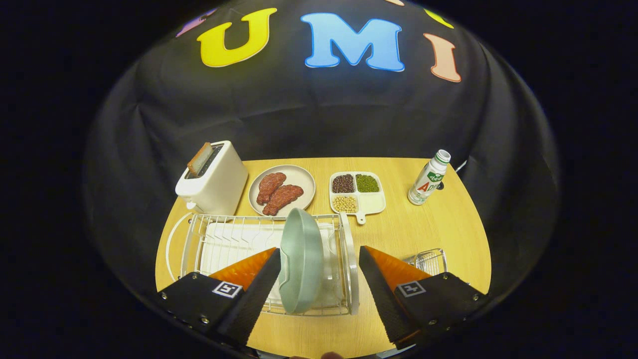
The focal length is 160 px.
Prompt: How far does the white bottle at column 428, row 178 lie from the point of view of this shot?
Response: approx. 347 mm

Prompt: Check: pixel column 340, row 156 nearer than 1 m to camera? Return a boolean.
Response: true

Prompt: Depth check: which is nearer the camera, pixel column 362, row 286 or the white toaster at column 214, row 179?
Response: pixel column 362, row 286

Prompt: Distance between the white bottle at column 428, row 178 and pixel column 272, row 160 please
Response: approx. 518 mm

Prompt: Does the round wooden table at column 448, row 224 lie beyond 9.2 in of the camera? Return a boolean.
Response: true

